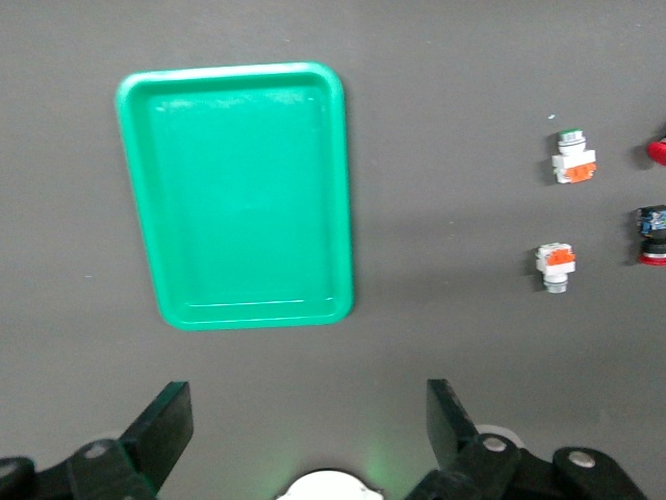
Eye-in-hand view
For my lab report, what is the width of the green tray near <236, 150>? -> 26.6 cm
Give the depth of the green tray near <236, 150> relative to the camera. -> 50.9 cm
